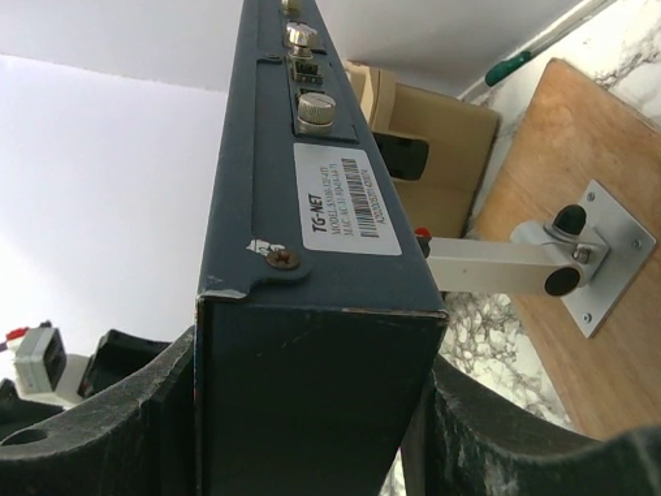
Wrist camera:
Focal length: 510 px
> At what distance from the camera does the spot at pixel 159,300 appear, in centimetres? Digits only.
95.2
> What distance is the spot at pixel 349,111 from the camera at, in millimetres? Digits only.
159
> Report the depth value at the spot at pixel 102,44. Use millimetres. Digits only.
841
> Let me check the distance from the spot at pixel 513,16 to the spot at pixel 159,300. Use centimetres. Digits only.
73.7
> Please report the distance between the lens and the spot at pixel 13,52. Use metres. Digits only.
0.930
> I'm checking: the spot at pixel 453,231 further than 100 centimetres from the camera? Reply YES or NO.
NO.
